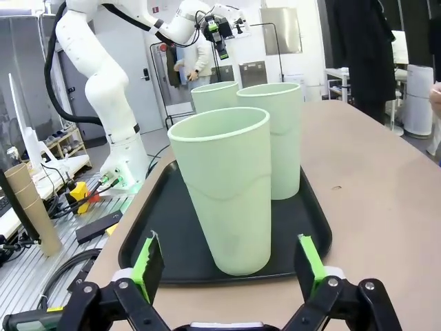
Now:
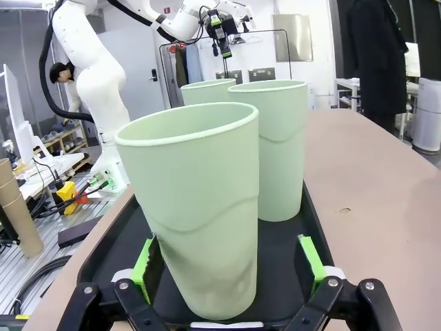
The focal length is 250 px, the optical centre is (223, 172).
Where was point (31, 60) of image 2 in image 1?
[23, 66]
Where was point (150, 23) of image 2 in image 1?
[149, 28]
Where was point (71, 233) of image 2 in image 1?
[89, 229]
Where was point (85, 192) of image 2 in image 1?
[97, 190]
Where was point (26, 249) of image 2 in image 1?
[46, 248]
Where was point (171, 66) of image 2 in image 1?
[163, 65]
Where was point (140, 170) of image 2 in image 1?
[196, 159]
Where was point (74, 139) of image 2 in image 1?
[70, 143]
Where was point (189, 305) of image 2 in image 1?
[220, 266]
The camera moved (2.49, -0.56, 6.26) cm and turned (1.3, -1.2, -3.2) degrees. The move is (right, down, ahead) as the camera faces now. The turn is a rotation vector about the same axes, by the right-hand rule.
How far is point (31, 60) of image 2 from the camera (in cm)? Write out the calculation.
Match in image 1: (23, 66)
Lens distortion: too large to triangulate
Estimated depth ≈ 229.7 cm
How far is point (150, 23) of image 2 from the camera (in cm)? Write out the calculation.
Match in image 1: (149, 28)
Lens distortion: too large to triangulate
Estimated depth ≈ 70.4 cm
